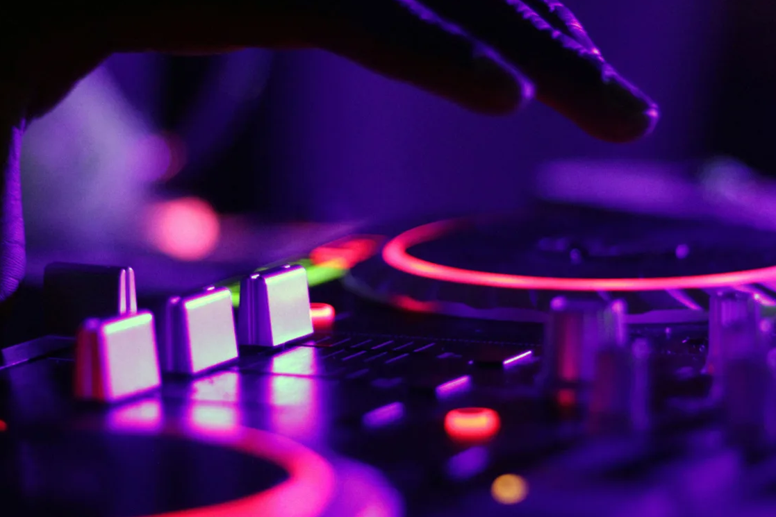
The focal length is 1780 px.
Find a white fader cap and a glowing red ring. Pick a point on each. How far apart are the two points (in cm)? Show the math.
White fader cap: pixel (114, 358), depth ≈ 38.9 cm
Glowing red ring: pixel (592, 284), depth ≈ 47.8 cm
Offset in the image plane ≈ 11.8 cm
Depth offset = 47.8 − 38.9 = 8.9 cm
Total distance = √(offset in the image plane² + depth offset²) = √(11.8² + 8.9²) = 14.8 cm
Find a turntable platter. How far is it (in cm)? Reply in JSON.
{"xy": [600, 265], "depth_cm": 50.0}
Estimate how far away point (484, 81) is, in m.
0.396
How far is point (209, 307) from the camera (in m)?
0.416
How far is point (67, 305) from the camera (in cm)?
44.3
